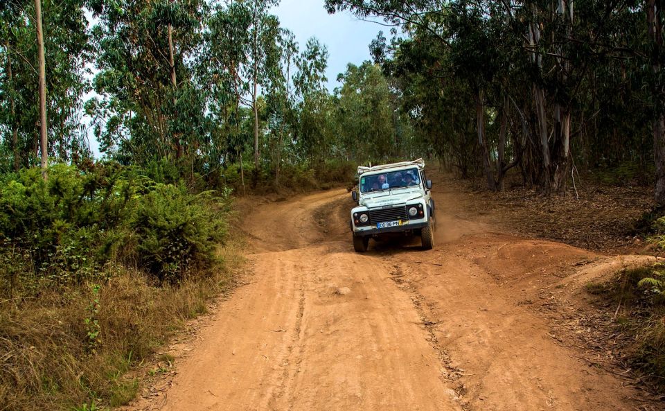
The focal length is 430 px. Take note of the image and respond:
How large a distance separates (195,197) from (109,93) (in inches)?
627

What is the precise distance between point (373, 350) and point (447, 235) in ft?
24.4

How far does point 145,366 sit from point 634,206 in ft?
49.2

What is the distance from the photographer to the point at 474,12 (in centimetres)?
1451

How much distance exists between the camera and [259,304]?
22.4 feet

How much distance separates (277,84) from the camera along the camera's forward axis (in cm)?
2498

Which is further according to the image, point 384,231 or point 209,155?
point 209,155

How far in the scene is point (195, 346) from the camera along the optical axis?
5340mm

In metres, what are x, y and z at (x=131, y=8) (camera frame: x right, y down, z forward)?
(-8.37, -8.21, 17.86)

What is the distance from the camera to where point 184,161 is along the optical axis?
1783 centimetres

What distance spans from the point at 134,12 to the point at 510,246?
57.5 feet

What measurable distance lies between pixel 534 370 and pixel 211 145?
15406 millimetres

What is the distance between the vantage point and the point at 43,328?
457 centimetres

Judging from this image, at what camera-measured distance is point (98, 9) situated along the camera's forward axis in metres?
16.5

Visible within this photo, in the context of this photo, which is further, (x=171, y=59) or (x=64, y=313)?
(x=171, y=59)

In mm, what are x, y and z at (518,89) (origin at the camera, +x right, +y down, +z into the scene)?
(8370, -5237, 19266)

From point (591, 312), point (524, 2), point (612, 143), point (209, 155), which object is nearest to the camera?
point (591, 312)

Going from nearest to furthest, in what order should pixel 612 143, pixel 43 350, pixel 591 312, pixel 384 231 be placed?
pixel 43 350
pixel 591 312
pixel 384 231
pixel 612 143

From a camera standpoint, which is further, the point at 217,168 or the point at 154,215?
the point at 217,168

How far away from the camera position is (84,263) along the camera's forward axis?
616 cm

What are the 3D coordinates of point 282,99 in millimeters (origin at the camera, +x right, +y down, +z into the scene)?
(-3093, -6619, 26734)

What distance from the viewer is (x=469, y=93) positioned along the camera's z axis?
886 inches

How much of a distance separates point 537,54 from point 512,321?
11.3m
